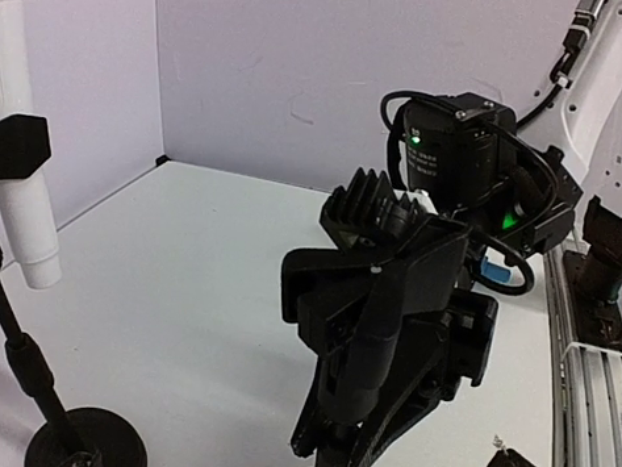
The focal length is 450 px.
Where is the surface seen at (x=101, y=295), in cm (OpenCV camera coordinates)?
(-25.4, 7.4, 50.1)

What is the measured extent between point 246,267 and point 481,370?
383 millimetres

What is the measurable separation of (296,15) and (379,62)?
0.158 metres

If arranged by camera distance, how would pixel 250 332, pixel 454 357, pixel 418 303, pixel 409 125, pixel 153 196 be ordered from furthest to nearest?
pixel 153 196
pixel 250 332
pixel 409 125
pixel 454 357
pixel 418 303

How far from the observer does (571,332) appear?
1.536ft

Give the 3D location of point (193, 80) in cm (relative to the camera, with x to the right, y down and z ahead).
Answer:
(-22.0, -29.1, 79.9)

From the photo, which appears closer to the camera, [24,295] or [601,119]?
[601,119]

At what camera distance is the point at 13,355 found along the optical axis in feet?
0.751

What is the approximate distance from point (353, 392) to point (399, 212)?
69 mm

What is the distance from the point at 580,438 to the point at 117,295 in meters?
0.533

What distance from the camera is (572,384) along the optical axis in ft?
1.324

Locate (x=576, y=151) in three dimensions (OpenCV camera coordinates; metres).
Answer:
(0.191, -0.060, 0.281)

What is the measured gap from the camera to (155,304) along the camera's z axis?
1.627ft

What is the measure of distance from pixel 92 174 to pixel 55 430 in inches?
21.35

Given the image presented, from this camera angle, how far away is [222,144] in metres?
0.843

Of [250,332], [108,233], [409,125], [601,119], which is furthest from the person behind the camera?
[108,233]

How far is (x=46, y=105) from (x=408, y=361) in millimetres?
639

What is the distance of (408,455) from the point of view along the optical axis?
0.345 meters

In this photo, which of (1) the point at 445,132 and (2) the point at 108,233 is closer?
(1) the point at 445,132

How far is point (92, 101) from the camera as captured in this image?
26.35 inches

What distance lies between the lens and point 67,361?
408mm

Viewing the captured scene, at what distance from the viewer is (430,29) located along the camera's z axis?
24.42 inches
